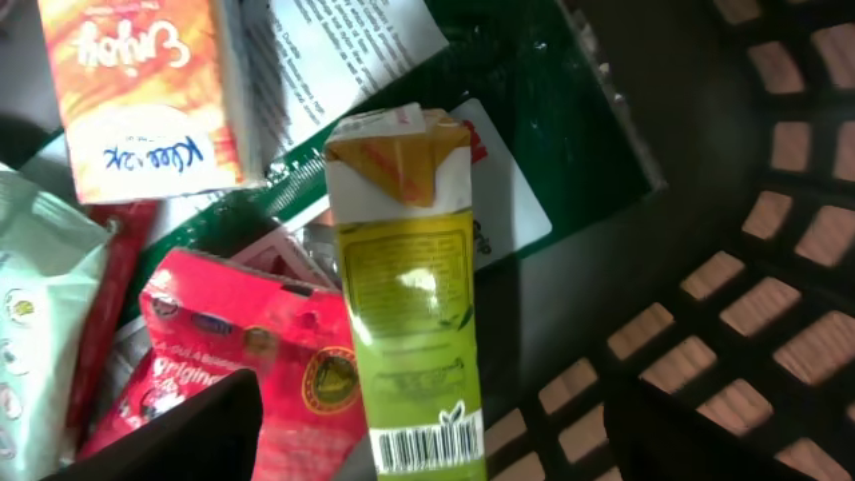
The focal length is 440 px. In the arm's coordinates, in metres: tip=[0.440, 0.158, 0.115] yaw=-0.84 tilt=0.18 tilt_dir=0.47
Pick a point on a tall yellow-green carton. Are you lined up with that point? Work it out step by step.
Tall yellow-green carton: at (408, 307)
Spot straight below the gripper: (422, 332)
Offset right in the image ≈ -0.004 m
Offset up in the image ≈ 0.008 m
Image right, in the arm's axes = (cos(yaw), sin(yaw)) = (cos(-0.84), sin(-0.84)) = (0.667, -0.745)
Image up, in the arm's axes = (-sin(yaw), cos(yaw)) = (0.745, 0.667)
Move = offset right × image right + offset up × image up = -0.004 × (0.667, -0.745) + 0.008 × (0.745, 0.667) = (0.003, 0.008) m
Goal = tip + move = (0.440, 0.158) + (0.003, 0.008) = (0.443, 0.166) m
Distance to move = √(0.003² + 0.008²) = 0.009 m
Lined up (within 0.02 m)? 0.009 < 0.02, so yes
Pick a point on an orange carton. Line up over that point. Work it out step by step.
Orange carton: at (135, 94)
Spot straight below the gripper: (422, 332)
Offset right in the image ≈ -0.081 m
Offset up in the image ≈ 0.065 m
Image right, in the arm's axes = (cos(yaw), sin(yaw)) = (cos(-0.84), sin(-0.84)) = (0.667, -0.745)
Image up, in the arm's axes = (-sin(yaw), cos(yaw)) = (0.745, 0.667)
Move = offset right × image right + offset up × image up = -0.081 × (0.667, -0.745) + 0.065 × (0.745, 0.667) = (-0.006, 0.104) m
Goal = tip + move = (0.440, 0.158) + (-0.006, 0.104) = (0.434, 0.262) m
Distance to move = √((-0.006)² + 0.104²) = 0.104 m
Lined up to begin with (within 0.02 m)? 0.104 ≥ 0.02, so no
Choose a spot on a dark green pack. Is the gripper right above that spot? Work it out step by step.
Dark green pack: at (535, 122)
Spot straight below the gripper: (422, 332)
Offset right in the image ≈ 0.042 m
Offset up in the image ≈ 0.056 m
Image right, in the arm's axes = (cos(yaw), sin(yaw)) = (cos(-0.84), sin(-0.84)) = (0.667, -0.745)
Image up, in the arm's axes = (-sin(yaw), cos(yaw)) = (0.745, 0.667)
Move = offset right × image right + offset up × image up = 0.042 × (0.667, -0.745) + 0.056 × (0.745, 0.667) = (0.070, 0.006) m
Goal = tip + move = (0.440, 0.158) + (0.070, 0.006) = (0.510, 0.164) m
Distance to move = √(0.070² + 0.006²) = 0.070 m
Lined up (within 0.02 m)? 0.070 ≥ 0.02, so no
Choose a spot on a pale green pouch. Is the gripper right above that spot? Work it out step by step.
Pale green pouch: at (34, 307)
Spot straight below the gripper: (422, 332)
Offset right in the image ≈ -0.120 m
Offset up in the image ≈ 0.001 m
Image right, in the arm's axes = (cos(yaw), sin(yaw)) = (cos(-0.84), sin(-0.84)) = (0.667, -0.745)
Image up, in the arm's axes = (-sin(yaw), cos(yaw)) = (0.745, 0.667)
Move = offset right × image right + offset up × image up = -0.120 × (0.667, -0.745) + 0.001 × (0.745, 0.667) = (-0.079, 0.090) m
Goal = tip + move = (0.440, 0.158) + (-0.079, 0.090) = (0.361, 0.248) m
Distance to move = √((-0.079)² + 0.090²) = 0.120 m
Lined up (within 0.02 m)? 0.120 ≥ 0.02, so no
